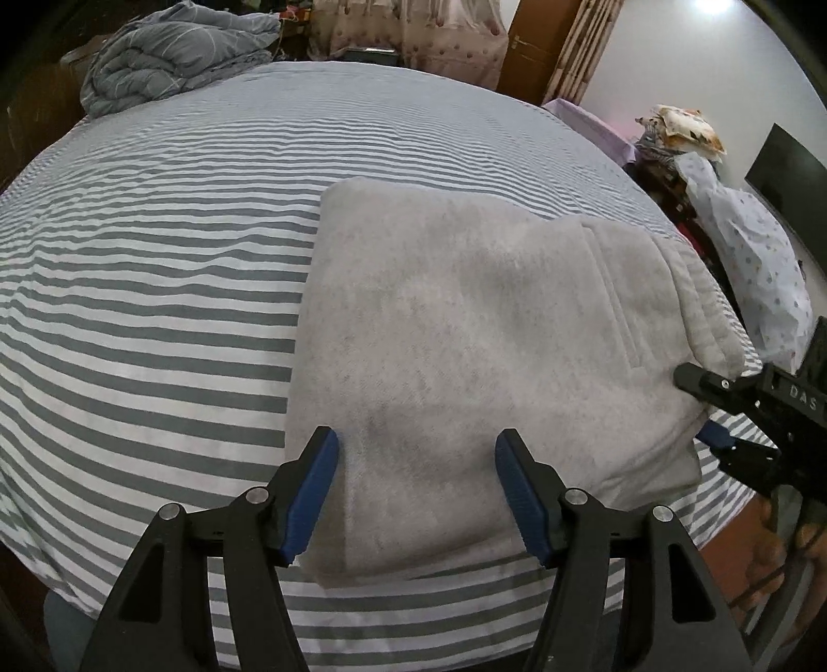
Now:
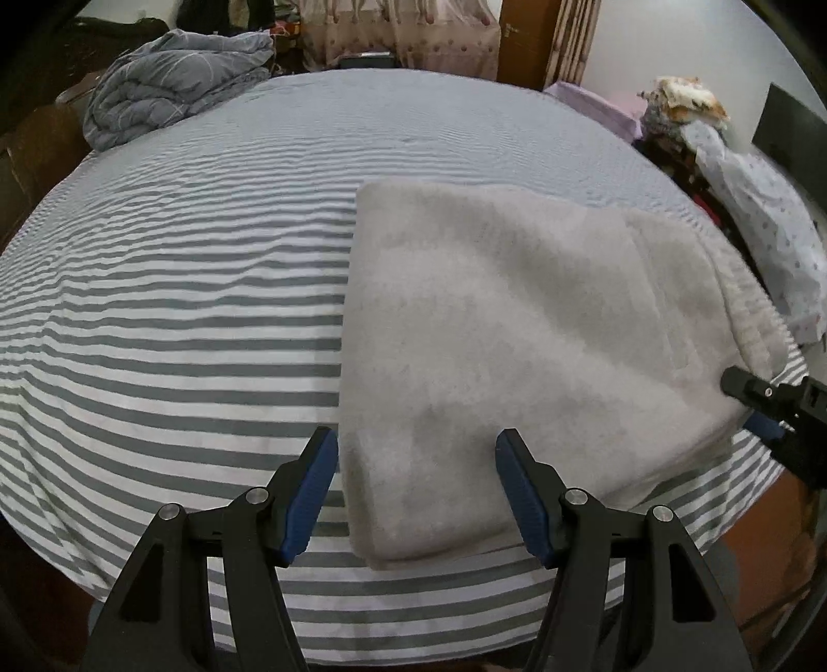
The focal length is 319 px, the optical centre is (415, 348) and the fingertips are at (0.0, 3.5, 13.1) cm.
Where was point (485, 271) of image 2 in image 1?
[442, 273]
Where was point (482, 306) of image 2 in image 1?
[436, 308]
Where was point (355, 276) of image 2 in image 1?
[314, 275]
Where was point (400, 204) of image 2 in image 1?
[364, 204]
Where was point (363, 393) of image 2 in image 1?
[311, 400]
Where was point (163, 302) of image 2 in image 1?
[128, 284]
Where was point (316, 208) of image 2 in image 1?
[292, 199]
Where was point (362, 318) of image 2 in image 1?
[317, 320]
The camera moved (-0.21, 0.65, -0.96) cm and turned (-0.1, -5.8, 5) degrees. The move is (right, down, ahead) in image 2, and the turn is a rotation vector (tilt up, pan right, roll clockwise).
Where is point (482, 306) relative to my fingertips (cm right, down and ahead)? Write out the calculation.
In image 1: (436, 308)
Lens distortion: too large to triangulate
Depth by eye ≈ 15.8 cm
Right of the camera = (x - centre x) × depth / focal length = (482 - 415) × 15.8 / 319 = 3.3 cm
Down from the camera = (y - centre y) × depth / focal length = (306 - 348) × 15.8 / 319 = -2.1 cm
Offset = (right, down, depth) - fingertips = (3.3, -2.1, 15.8) - (0.0, 3.5, 13.1) = (3.3, -5.6, 2.7) cm
Between the fingers? no
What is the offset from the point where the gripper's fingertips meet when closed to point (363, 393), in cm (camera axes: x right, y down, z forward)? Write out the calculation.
In image 1: (311, 400)
Lens distortion: too large to triangulate
Depth by eye ≈ 13.6 cm
Right of the camera = (x - centre x) × depth / focal length = (363 - 415) × 13.6 / 319 = -2.2 cm
Down from the camera = (y - centre y) × depth / focal length = (393 - 348) × 13.6 / 319 = 1.9 cm
Offset = (right, down, depth) - fingertips = (-2.2, 1.9, 13.6) - (0.0, 3.5, 13.1) = (-2.2, -1.6, 0.5) cm
Between the fingers? maybe
